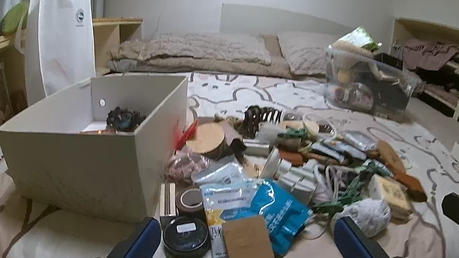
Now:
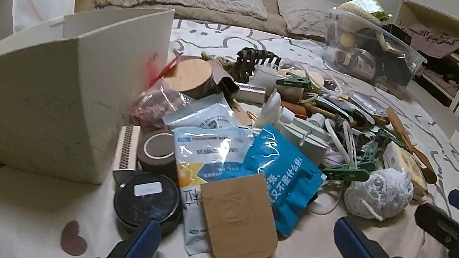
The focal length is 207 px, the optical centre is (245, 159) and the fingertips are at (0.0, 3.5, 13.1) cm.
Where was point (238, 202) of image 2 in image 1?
[246, 233]
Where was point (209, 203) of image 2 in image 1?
[227, 234]
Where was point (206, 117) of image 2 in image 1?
[223, 175]
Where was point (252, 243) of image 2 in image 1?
out of view
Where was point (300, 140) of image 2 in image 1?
[291, 187]
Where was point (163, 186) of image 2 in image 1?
[196, 225]
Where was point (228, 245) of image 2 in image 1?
out of view
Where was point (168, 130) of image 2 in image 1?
[196, 186]
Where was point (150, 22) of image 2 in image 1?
[172, 100]
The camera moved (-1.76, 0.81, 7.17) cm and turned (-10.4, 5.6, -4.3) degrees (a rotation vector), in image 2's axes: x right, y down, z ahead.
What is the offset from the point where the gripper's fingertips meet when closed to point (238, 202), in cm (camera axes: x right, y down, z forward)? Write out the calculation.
Same point in image 1: (246, 233)
Lens distortion: small
Corrected for the turn = (246, 233) rotated by (10.4, -5.6, 4.3) degrees = (222, 192)
Shift in x = 222 - 238 = -16 px
Pixels from centre = 222 - 245 = -23 px
Depth = (focal length * move right - pixels from centre * move ahead) / shift = (207 * (-1.76) - (-23) * 7.17) / (-16) = (-364.32 - (-164.91)) / (-16) = -199.41 / (-16) = 12.5 cm
Right of the camera = (x - centre x) * depth / focal length = (238 - 245) * 12.5 / 207 = -0.4 cm
Down from the camera = (y - centre y) * depth / focal length = (202 - 159) * 12.5 / 207 = 2.6 cm
Offset = (right, down, depth) - fingertips = (-0.4, 2.6, 12.5) - (0.0, 3.5, 13.1) = (-0.4, -0.9, -0.6) cm
Between the fingers? yes
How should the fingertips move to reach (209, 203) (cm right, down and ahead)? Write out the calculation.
Same point in image 1: (227, 234)
Lens distortion: too large to triangulate
Depth ≈ 12.5 cm
Right of the camera = (x - centre x) * depth / focal length = (209 - 245) * 12.5 / 207 = -2.2 cm
Down from the camera = (y - centre y) * depth / focal length = (203 - 159) * 12.5 / 207 = 2.7 cm
Offset = (right, down, depth) - fingertips = (-2.2, 2.7, 12.5) - (0.0, 3.5, 13.1) = (-2.2, -0.8, -0.6) cm
Between the fingers? maybe
